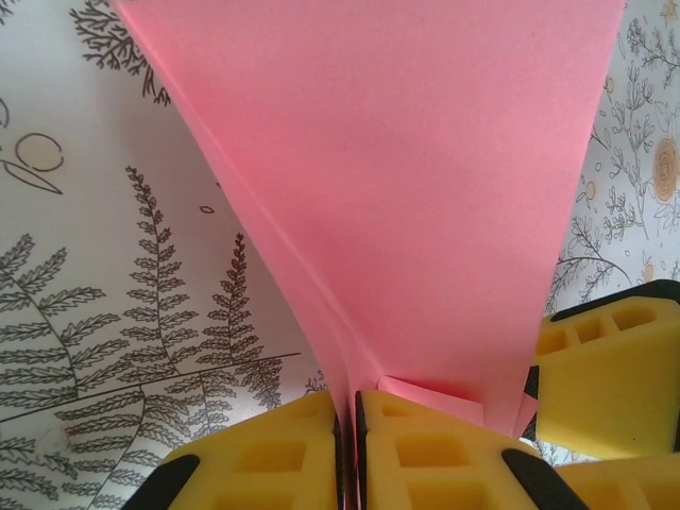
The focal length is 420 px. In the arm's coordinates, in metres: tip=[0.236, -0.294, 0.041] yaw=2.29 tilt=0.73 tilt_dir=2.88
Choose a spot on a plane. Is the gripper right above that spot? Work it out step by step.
Plane: pixel (404, 191)
Where the gripper would land: (292, 373)
Offset right in the picture ≈ 0.022 m
Offset up in the picture ≈ 0.050 m
Picture right, in the arm's axes = (cos(yaw), sin(yaw)) = (cos(2.29), sin(2.29)) = (-0.659, 0.752)
Picture up, in the arm's axes = (-sin(yaw), cos(yaw)) = (-0.752, -0.659)
Move = offset right · picture right + offset up · picture up = 0.022 · (-0.659, 0.752) + 0.050 · (-0.752, -0.659) = (-0.052, -0.016) m
New position = tip + move = (0.236, -0.294) + (-0.052, -0.016) = (0.184, -0.310) m
Distance to move = √((-0.052)² + (-0.016)²) = 0.054 m
Lined up (within 0.02 m)? 0.054 ≥ 0.02, so no
